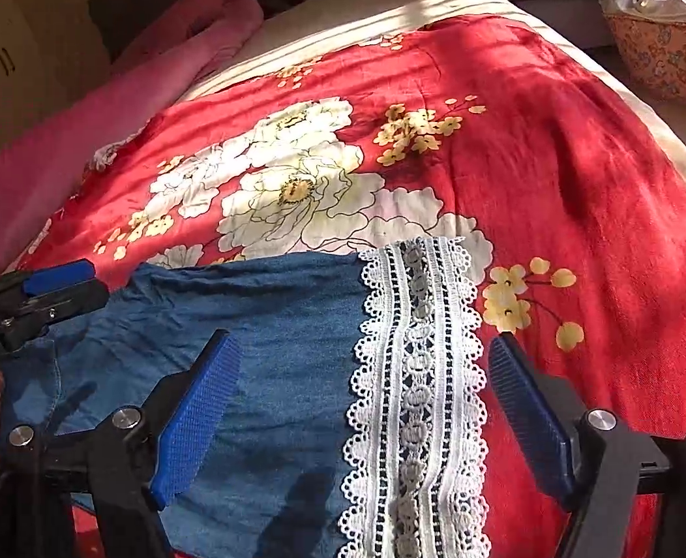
More than 0.1 m between the camera and pixel 250,429? (yes/no)
=> yes
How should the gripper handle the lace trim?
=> Gently, without snagging the holes
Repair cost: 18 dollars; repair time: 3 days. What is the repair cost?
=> The repair cost is 18 dollars.
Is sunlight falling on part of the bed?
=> Yes, sunlight is falling on part of the bed.
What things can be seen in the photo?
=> Denim garment, lace trim, floral bedding, patterned container, gripper
Can you measure pixel 384,321 to the point at 270,327 in meters? No need to be exact.
=> Straight line: 0.08 m.
From where the camera is, is the pink blanket at 159,66 the more distant one compared to the point at 270,327? (yes/no)
=> yes
